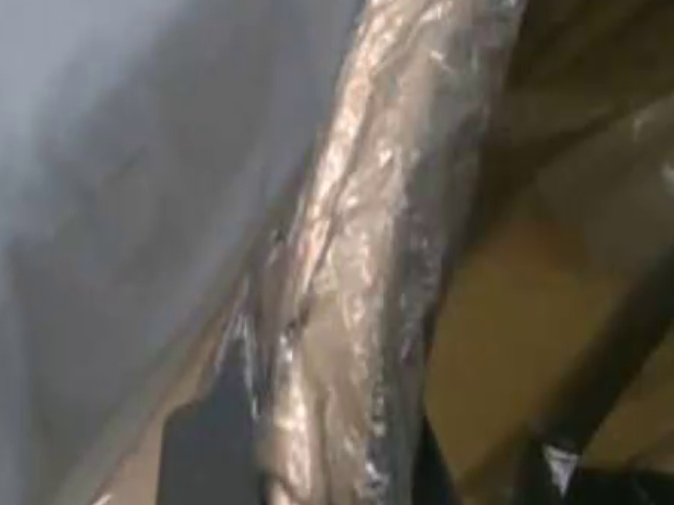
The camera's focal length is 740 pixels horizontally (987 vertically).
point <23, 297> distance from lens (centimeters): 41
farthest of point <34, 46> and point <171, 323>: point <171, 323>
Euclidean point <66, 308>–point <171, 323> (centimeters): 13
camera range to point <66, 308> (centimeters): 44
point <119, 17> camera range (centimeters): 49
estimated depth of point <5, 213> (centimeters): 40
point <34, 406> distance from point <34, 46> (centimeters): 17
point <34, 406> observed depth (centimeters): 43
